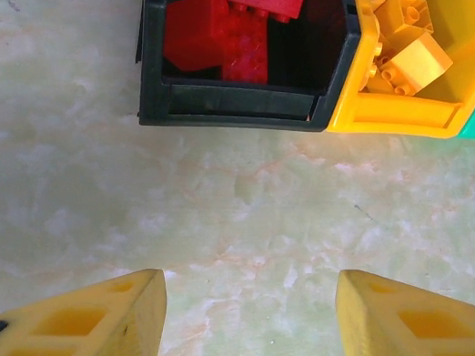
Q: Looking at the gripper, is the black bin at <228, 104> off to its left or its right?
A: left
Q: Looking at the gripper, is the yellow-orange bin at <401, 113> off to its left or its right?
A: right
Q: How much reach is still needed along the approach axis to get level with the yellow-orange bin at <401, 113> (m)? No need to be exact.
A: about 0.17 metres
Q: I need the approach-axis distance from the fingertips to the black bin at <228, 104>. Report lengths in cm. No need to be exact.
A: about 12 centimetres
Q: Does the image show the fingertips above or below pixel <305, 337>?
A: above
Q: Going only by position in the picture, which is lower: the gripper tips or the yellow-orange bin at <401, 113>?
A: the gripper tips
